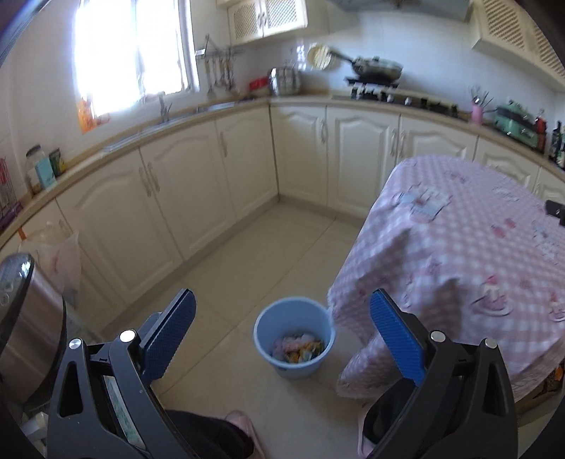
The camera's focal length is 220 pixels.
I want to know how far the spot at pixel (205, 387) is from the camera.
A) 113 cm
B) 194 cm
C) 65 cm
C
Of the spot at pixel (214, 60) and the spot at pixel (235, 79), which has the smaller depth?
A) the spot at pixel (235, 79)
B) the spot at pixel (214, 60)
B
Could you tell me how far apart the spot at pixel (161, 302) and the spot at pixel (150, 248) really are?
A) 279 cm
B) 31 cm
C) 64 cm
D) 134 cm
B
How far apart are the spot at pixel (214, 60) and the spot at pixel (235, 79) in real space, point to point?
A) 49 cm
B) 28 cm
B
